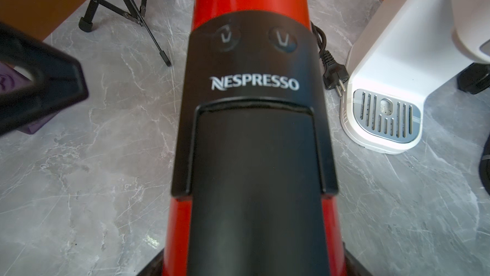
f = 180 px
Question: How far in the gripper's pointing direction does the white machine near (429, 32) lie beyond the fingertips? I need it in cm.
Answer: Something like 18.9 centimeters.

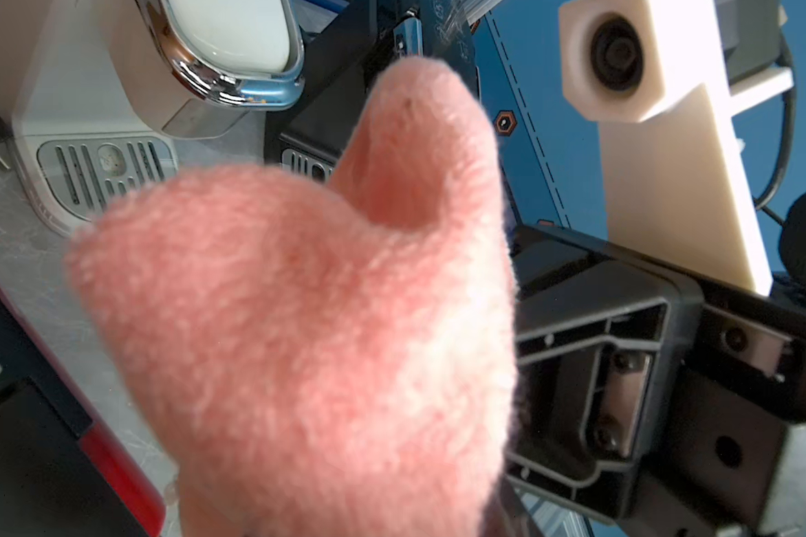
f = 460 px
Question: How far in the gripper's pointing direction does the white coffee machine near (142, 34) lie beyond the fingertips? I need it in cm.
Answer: Something like 20.6 centimeters.

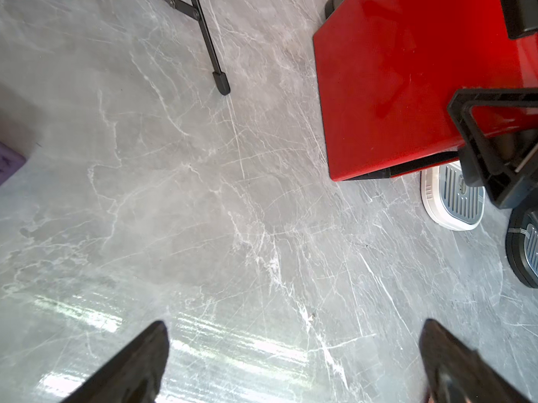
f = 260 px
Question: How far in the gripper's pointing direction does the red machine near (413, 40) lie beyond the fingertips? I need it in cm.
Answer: Something like 18.1 centimeters.

